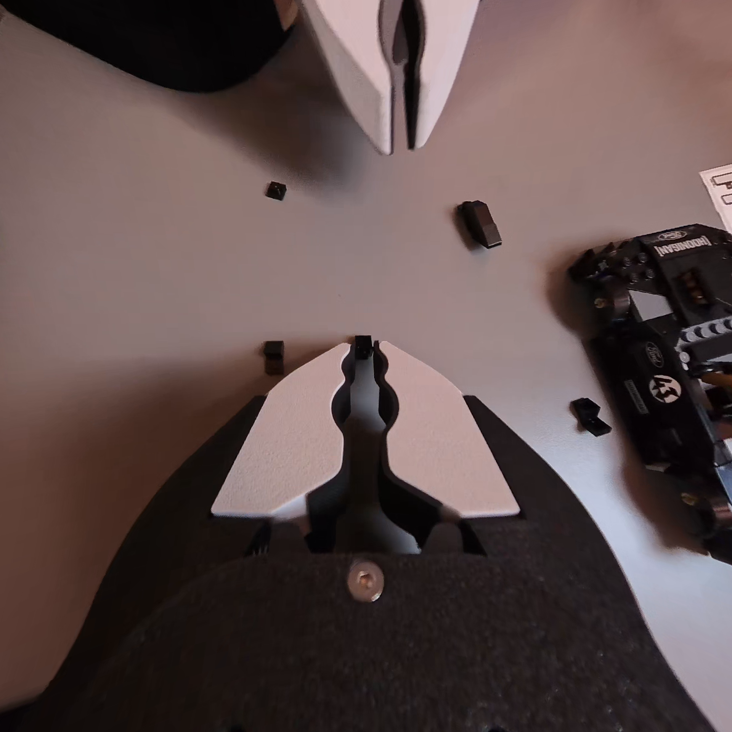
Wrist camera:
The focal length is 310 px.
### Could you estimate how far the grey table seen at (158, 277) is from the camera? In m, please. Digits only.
0.15

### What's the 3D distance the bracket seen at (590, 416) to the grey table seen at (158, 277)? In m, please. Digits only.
0.22

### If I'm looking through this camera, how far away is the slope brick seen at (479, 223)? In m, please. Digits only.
0.16

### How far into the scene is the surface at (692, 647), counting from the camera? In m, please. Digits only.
0.13

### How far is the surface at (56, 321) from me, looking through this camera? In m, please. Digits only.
0.15

